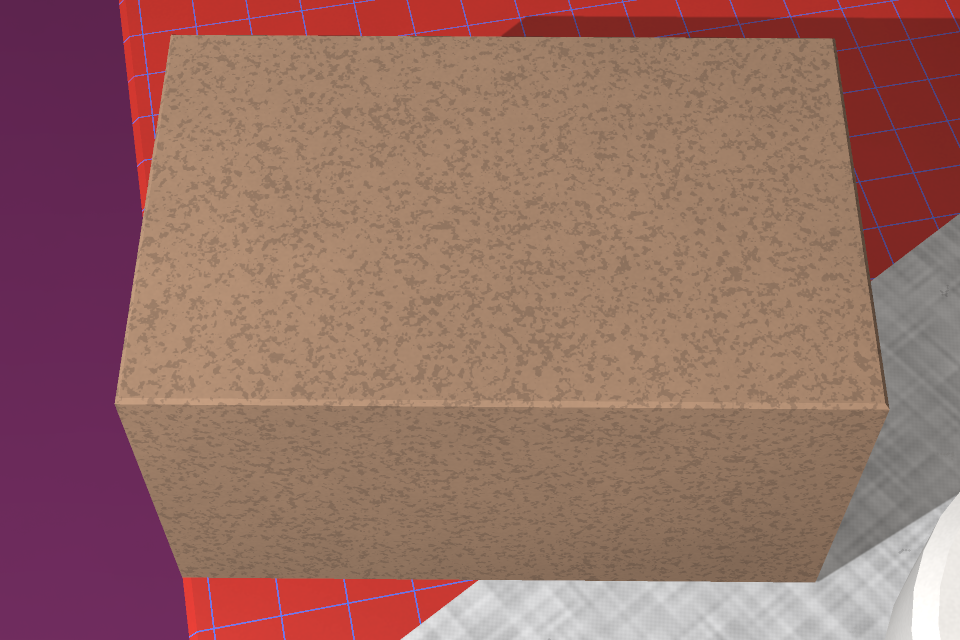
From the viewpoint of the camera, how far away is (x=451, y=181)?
0.301 m

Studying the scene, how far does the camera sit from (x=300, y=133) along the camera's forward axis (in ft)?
1.009

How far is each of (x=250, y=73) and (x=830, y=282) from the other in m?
0.119

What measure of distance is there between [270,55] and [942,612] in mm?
167

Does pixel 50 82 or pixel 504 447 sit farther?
pixel 50 82

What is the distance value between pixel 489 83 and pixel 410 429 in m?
0.074

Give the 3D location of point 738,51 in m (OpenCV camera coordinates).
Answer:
(0.051, -0.053, 0.319)

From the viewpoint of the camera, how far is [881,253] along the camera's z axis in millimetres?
384

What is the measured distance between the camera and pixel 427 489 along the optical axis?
303 millimetres

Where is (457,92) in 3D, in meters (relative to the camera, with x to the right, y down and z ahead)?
(-0.004, -0.044, 0.313)

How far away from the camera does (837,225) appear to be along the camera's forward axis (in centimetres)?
29.6

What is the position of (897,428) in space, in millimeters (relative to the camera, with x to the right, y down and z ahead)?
(93, 24, 358)

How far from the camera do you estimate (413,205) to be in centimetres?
29.8

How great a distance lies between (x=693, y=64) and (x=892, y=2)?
0.443 ft

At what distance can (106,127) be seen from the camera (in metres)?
1.208

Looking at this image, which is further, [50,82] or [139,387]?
[50,82]

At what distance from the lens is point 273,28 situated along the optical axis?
16.69 inches

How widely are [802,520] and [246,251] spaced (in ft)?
0.390

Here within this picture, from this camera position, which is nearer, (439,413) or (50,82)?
(439,413)

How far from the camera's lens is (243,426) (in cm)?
28.3

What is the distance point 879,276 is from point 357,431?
154 mm
